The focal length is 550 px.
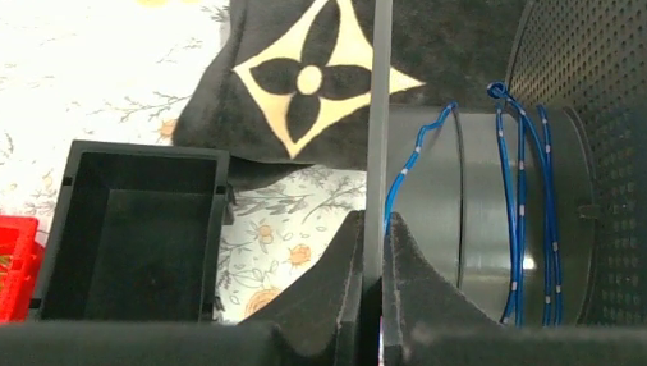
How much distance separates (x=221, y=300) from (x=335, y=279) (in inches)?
15.75

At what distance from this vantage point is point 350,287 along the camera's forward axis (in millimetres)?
95

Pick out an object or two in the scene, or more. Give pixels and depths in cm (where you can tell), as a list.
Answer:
- blue cables [518,211]
- black bin [141,246]: 49.1 cm

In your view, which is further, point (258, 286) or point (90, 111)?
point (90, 111)

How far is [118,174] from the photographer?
1.571 ft

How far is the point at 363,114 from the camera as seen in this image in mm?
433

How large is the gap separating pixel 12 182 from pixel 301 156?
25.1 centimetres

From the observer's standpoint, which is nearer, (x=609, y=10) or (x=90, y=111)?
(x=609, y=10)

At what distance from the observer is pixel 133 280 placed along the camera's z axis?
479 mm

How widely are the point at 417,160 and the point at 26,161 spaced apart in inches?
18.02

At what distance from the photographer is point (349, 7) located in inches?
15.53

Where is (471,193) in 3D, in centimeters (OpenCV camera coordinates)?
(4.2, 0.3, 15.3)

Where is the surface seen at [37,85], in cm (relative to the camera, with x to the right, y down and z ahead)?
(-26.7, -9.3, 54.3)

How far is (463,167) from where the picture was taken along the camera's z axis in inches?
6.15

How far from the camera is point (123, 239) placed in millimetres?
492

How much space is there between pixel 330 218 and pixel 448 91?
170 millimetres

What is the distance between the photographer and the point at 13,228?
0.415 m

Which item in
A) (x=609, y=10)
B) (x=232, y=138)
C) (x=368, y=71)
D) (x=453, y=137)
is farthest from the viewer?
(x=232, y=138)
